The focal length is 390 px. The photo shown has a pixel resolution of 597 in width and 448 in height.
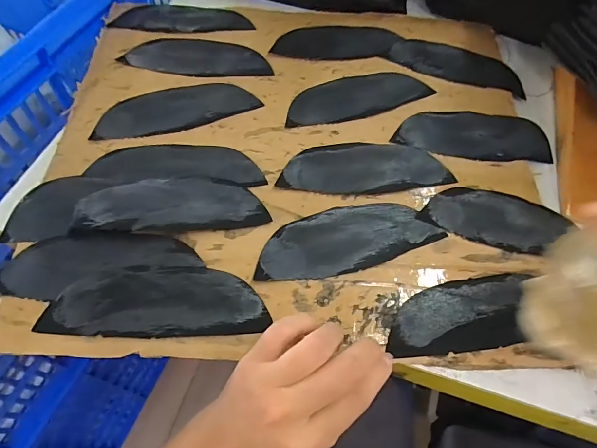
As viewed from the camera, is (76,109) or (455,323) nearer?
(455,323)

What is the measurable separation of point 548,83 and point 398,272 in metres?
0.279

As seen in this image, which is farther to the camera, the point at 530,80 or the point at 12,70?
the point at 530,80

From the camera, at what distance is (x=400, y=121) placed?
0.338 m

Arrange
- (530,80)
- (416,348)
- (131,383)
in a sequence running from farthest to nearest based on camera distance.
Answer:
(131,383) → (530,80) → (416,348)

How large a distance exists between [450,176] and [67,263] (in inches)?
11.57

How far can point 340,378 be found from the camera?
20.7cm

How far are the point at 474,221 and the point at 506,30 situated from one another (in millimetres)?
247

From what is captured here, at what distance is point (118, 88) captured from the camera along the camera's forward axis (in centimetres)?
34.2

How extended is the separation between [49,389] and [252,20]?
57.9cm

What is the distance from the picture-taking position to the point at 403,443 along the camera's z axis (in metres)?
0.385

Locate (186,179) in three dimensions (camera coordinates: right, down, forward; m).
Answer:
(-0.086, -0.034, 0.295)

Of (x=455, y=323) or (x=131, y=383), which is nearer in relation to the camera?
(x=455, y=323)

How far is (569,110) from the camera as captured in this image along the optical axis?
0.354 m

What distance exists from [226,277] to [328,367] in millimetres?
98

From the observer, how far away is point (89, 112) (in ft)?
1.074

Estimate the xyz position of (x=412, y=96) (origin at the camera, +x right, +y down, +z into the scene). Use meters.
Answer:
(0.106, -0.118, 0.358)

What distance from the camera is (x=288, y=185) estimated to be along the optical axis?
0.302m

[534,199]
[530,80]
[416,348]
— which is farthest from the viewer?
[530,80]

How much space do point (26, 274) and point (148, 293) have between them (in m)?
0.085

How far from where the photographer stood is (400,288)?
0.268 m

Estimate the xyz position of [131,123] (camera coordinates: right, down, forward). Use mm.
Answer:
(-141, -85, 327)

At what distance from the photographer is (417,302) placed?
264 mm
